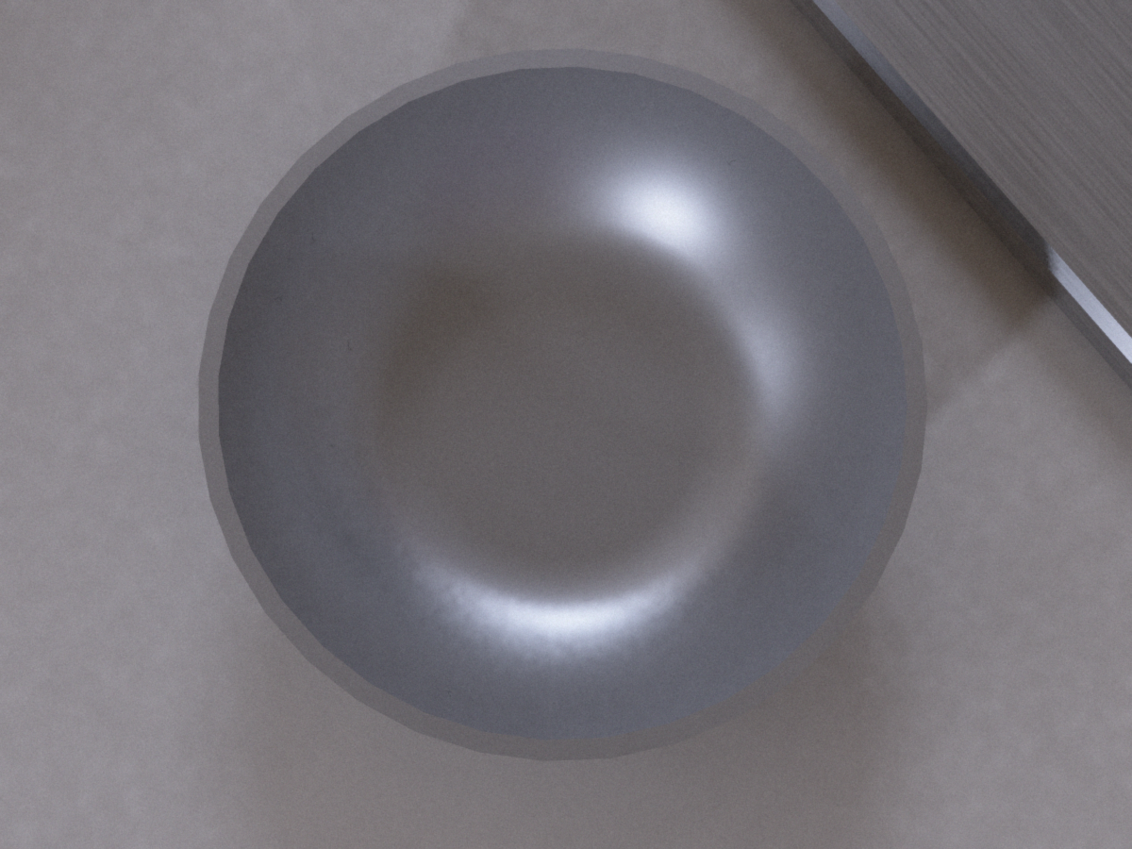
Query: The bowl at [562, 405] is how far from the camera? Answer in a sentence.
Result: By my estimate, the bowl at [562, 405] is 316 millimeters from the camera.
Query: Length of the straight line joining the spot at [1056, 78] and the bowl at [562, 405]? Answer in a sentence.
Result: The real-world distance between the spot at [1056, 78] and the bowl at [562, 405] is approximately 97 millimeters.
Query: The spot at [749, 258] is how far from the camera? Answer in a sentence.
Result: Looking through the camera, the spot at [749, 258] is about 313 millimeters away.
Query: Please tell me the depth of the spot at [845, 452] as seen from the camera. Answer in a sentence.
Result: Seen from the camera, the spot at [845, 452] lies at a depth of 301 millimeters.
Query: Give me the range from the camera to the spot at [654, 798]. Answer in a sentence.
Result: The estimated depth of the spot at [654, 798] from the camera is 308 millimeters.
